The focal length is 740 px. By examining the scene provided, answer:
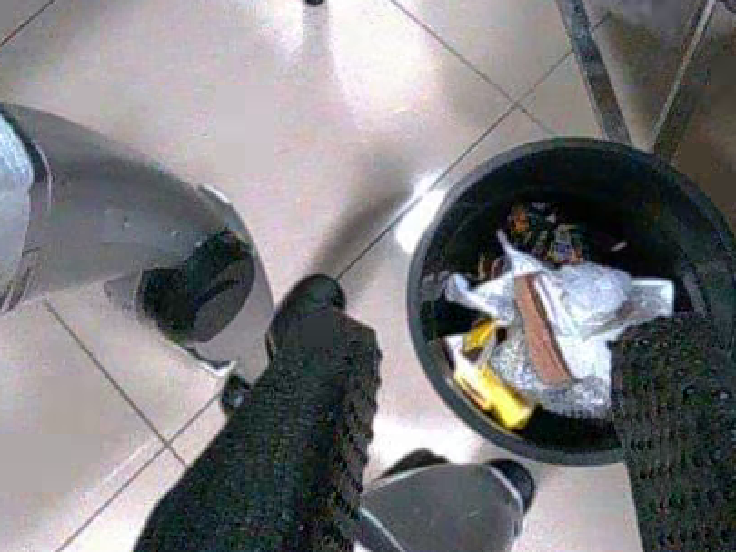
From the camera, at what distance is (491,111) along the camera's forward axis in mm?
766

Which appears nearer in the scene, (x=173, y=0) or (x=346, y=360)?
(x=346, y=360)

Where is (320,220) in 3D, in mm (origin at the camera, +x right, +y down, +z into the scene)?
(-47, -57, 769)

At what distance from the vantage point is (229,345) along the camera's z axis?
1.835 ft

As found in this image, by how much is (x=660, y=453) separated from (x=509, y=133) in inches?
27.49

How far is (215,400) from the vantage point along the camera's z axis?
0.73 meters

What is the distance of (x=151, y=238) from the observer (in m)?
0.38

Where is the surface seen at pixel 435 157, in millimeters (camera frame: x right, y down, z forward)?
(70, -123, 765)

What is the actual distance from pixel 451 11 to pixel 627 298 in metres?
0.41

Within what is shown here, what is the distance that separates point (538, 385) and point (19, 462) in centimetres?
52.4

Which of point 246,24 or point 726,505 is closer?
point 726,505

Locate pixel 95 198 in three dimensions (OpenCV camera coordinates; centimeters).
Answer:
(-11.4, -3.3, 32.7)

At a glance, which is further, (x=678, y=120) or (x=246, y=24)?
(x=246, y=24)

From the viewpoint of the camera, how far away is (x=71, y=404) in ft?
2.52

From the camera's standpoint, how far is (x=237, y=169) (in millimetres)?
801

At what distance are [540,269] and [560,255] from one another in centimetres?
4.6

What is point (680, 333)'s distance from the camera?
0.305 feet

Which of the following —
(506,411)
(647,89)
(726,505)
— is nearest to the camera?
(726,505)

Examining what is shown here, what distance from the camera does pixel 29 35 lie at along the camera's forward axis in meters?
0.91

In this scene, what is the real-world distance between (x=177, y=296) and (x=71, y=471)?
0.40 metres

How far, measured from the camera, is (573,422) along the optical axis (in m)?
0.55

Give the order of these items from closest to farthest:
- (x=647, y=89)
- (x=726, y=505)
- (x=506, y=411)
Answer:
(x=726, y=505) → (x=506, y=411) → (x=647, y=89)

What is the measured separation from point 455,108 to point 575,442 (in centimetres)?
39.4
